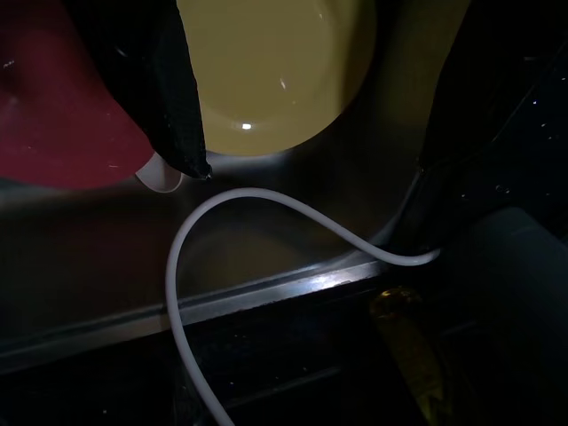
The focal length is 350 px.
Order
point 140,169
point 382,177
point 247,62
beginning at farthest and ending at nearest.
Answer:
point 140,169, point 382,177, point 247,62

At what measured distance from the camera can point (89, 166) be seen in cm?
39.9

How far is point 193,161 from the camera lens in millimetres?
94

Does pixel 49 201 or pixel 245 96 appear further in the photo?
pixel 49 201

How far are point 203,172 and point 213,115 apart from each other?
270mm

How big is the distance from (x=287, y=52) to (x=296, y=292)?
248 mm

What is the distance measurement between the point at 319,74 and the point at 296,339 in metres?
0.31

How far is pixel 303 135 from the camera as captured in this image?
0.38 m

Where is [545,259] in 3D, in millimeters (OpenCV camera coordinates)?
(249, 35, 333)

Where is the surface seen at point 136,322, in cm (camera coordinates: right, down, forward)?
(-14.9, 10.1, 35.5)

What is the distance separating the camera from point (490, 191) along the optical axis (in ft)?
1.12

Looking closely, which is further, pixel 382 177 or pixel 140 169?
pixel 140 169

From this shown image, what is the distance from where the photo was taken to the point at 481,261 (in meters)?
0.35

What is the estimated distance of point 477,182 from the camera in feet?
1.06

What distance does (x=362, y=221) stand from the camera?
0.40 meters

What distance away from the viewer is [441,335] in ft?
1.43

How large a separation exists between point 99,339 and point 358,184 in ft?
1.04

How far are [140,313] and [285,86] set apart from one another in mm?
273

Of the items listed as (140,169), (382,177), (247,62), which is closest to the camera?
(247,62)

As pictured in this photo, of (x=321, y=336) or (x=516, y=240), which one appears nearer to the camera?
(x=516, y=240)

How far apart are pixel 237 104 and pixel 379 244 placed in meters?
0.22

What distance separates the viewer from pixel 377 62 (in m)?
0.34

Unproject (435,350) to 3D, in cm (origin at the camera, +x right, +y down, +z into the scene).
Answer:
(18.3, 15.4, 42.4)
